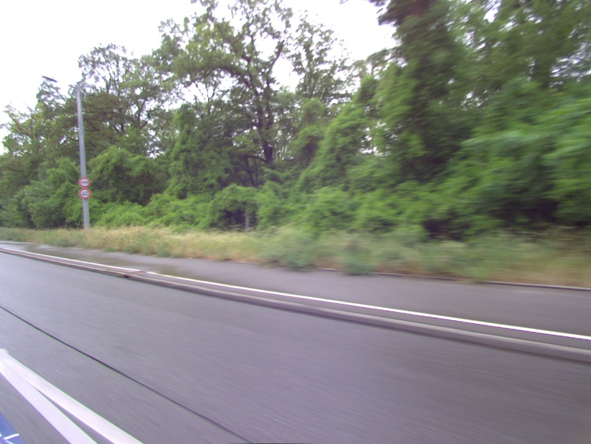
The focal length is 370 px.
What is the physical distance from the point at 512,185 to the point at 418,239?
98.0 inches

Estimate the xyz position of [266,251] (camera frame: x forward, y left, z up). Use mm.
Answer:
(11138, 883, -876)

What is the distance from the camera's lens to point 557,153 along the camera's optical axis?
23.7 ft

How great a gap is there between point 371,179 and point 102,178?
25.1m

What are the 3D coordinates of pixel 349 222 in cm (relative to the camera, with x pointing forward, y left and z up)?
(1301, -187, -2)

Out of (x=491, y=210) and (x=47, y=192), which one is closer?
(x=491, y=210)

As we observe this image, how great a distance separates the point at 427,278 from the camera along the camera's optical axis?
302 inches

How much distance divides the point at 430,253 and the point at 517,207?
10.5ft

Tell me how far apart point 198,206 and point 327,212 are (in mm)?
13643

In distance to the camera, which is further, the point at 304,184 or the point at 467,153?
the point at 304,184

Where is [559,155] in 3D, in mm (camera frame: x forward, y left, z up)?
(7264, -4961, 1224)

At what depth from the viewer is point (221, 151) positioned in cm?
2914

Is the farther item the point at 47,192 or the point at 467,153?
the point at 47,192

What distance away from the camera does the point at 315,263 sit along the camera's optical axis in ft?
31.0

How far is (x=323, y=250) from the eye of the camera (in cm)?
985

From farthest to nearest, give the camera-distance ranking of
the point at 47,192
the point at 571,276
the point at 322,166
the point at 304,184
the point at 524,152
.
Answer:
the point at 47,192, the point at 304,184, the point at 322,166, the point at 524,152, the point at 571,276

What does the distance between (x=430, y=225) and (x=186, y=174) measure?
19163 millimetres

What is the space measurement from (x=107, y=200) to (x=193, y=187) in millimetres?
8462

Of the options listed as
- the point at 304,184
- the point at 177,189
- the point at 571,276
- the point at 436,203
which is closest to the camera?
the point at 571,276

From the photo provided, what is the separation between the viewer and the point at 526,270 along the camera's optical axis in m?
7.29

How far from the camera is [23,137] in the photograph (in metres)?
51.0

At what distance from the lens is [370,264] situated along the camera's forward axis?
840cm

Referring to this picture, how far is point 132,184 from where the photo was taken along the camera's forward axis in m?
28.7
